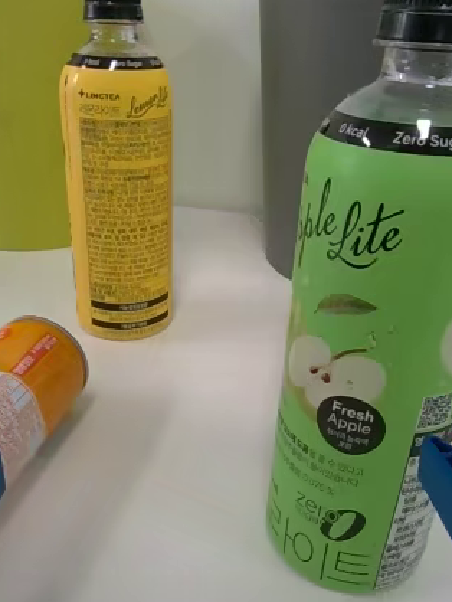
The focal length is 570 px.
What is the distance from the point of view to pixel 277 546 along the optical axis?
0.735 feet

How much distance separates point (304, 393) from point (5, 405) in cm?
12.4

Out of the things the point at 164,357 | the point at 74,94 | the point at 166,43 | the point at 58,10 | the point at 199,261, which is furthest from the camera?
the point at 166,43

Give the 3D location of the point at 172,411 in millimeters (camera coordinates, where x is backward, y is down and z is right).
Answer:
(-303, 59, -29)

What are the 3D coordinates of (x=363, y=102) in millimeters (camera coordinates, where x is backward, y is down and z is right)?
(-152, -53, 37)

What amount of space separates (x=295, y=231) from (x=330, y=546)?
0.278 metres

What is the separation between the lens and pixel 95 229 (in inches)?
12.80

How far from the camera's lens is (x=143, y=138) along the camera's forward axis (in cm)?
30.6

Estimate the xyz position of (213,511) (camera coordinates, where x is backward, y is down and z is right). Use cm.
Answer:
(-24.4, 9.1, -0.5)

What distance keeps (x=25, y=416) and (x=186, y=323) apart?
6.64 inches

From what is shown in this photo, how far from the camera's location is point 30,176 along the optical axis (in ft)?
1.482

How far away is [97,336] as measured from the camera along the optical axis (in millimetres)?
363

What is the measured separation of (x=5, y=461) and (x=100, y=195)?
6.13 inches

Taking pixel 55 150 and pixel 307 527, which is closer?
pixel 307 527

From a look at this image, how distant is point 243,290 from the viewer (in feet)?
1.435

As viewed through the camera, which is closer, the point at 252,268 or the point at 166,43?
the point at 252,268

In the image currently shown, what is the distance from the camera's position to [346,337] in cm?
16.3

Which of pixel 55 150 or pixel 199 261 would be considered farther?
pixel 199 261

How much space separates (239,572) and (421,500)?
0.251ft

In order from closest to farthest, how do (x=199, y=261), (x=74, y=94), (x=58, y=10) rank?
(x=74, y=94) → (x=58, y=10) → (x=199, y=261)

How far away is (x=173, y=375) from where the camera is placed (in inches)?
13.12

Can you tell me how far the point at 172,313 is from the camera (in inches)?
15.17

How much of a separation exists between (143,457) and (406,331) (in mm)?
159
